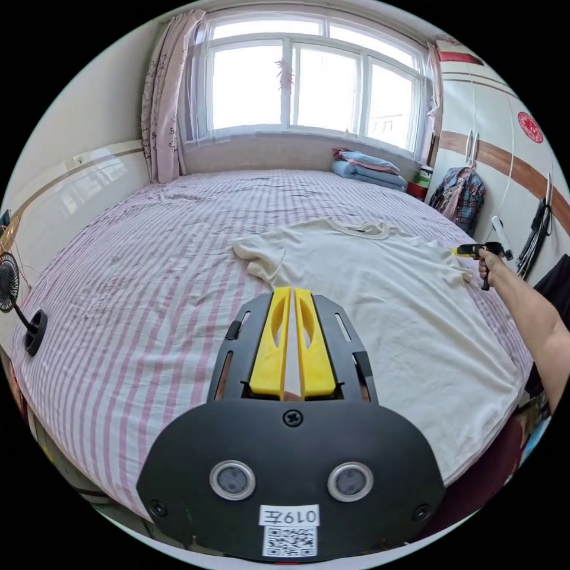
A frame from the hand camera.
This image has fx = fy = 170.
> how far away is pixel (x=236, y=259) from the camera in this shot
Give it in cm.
The camera is 31.0 centimetres from pixel (x=236, y=259).
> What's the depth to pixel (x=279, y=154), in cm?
About 116.3 centimetres from the camera.
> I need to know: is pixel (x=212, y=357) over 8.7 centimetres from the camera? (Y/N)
Y.
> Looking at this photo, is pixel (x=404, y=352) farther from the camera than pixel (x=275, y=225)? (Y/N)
N.
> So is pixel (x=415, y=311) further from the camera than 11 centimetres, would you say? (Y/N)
Y.
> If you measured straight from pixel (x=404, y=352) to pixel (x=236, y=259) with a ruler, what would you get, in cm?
Estimated: 31.4 centimetres.
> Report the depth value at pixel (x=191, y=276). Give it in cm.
Approximately 26.9 centimetres.
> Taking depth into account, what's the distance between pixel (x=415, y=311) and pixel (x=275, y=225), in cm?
That's roughly 36.8 centimetres.
